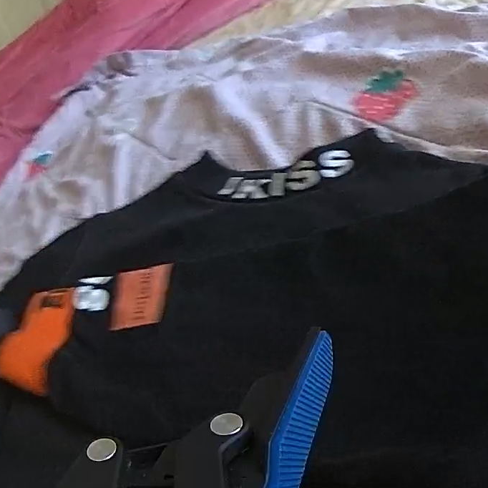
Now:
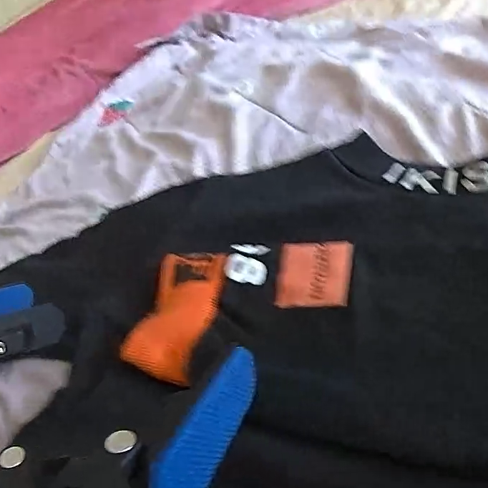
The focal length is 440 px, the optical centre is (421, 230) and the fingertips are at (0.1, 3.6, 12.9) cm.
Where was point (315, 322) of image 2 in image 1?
[139, 340]
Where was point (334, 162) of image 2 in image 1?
[181, 184]
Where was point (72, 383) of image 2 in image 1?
out of view
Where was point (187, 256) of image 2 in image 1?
[51, 292]
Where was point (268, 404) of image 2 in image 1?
[107, 423]
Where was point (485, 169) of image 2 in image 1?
[306, 166]
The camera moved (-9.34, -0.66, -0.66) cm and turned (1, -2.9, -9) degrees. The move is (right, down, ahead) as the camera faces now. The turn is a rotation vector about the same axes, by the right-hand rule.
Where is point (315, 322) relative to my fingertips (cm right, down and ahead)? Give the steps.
In image 1: (139, 340)
Lens distortion: too large to triangulate
Depth ≈ 22.7 cm
Right of the camera ≈ -5.7 cm
Down from the camera ≈ 4.9 cm
Offset = (right, down, depth) − fingertips = (-5.7, 4.9, 22.7) − (0.1, 3.6, 12.9) = (-5.8, 1.3, 9.8) cm
Would the fingertips close on that exact spot? no
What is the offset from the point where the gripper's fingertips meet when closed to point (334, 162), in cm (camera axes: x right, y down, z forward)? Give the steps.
In image 1: (181, 184)
Lens distortion: too large to triangulate
Depth ≈ 30.8 cm
Right of the camera ≈ -6.2 cm
Down from the camera ≈ -4.9 cm
Offset = (right, down, depth) − fingertips = (-6.2, -4.9, 30.8) − (0.1, 3.6, 12.9) = (-6.3, -8.5, 17.9) cm
Would the fingertips close on that exact spot? no
